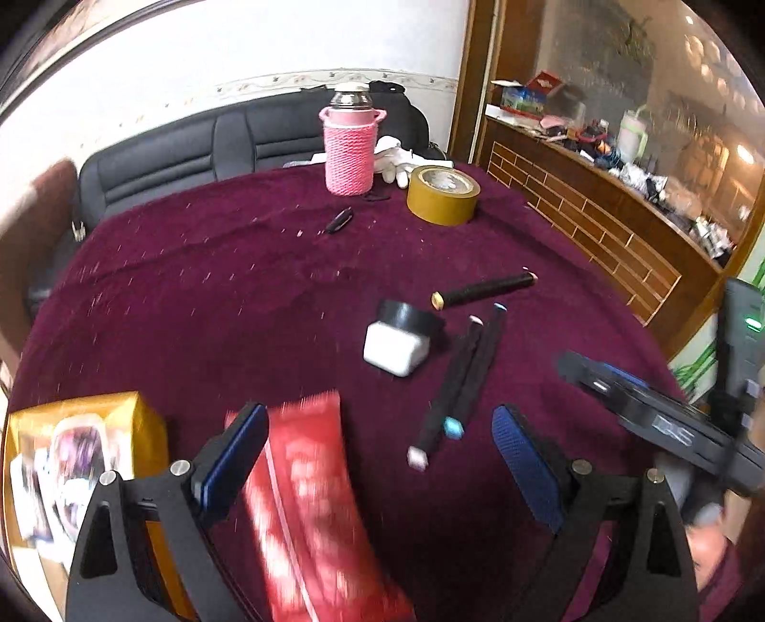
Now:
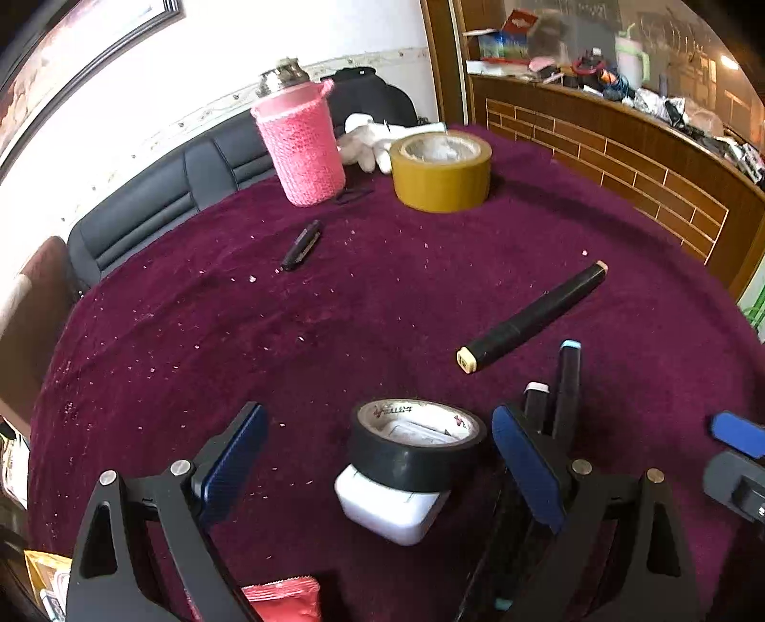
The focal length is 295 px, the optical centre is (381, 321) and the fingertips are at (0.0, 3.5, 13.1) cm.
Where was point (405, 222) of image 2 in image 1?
[410, 223]
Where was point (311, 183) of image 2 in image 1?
[350, 180]
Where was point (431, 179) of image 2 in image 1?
[434, 199]
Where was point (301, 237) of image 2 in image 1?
[339, 215]
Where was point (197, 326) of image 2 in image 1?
[251, 253]
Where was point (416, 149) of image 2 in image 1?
[428, 177]
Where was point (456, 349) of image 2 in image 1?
[432, 294]
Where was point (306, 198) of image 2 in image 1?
[343, 189]
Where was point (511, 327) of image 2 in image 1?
[466, 290]
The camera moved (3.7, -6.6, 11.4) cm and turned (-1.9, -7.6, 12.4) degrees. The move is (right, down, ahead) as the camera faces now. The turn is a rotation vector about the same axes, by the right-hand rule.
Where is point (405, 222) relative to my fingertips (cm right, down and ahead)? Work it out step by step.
In image 1: (410, 223)
Lens distortion: small
With the camera's turn undone = (410, 223) rotated by (1.9, 7.6, -12.4) degrees = (427, 202)
Parallax in x = 427 - 405 = 22 px
Pixels from centre = 427 - 381 = 46 px
Depth = (focal length × move right - pixels from centre × move ahead) / parallax = (295 × 3.7 - 46 × 11.4) / 22 = (1091.5 - 524.4) / 22 = 567.1 / 22 = 25.8 cm
Right of the camera ≈ 2.2 cm
Down from the camera ≈ -9.1 cm
From the fingertips = (right, down, depth) - fingertips = (2.2, -9.1, 25.8) - (0.0, 3.5, 13.1) = (2.2, -12.6, 12.7) cm
If I closed now, would that point be between the fingertips? no
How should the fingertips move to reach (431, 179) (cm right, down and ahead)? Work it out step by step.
In image 1: (434, 199)
Lens distortion: too large to triangulate
Depth by eye ≈ 24.5 cm
Right of the camera ≈ 4.6 cm
Down from the camera ≈ -13.1 cm
From the fingertips = (right, down, depth) - fingertips = (4.6, -13.1, 24.5) - (0.0, 3.5, 13.1) = (4.6, -16.6, 11.4) cm
If I closed now, would that point be between the fingertips? no
